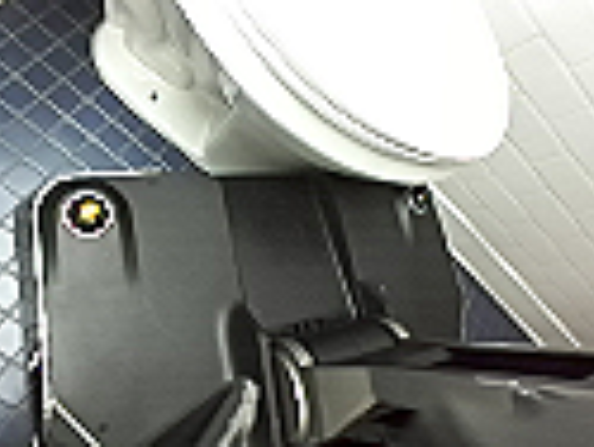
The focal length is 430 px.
Can you see the lid?
=> yes
please estimate depth for the spot at (306, 249)
Use centimeters. Leave out the unit.
=> 66.3
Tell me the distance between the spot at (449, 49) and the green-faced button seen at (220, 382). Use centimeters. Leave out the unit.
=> not in frame
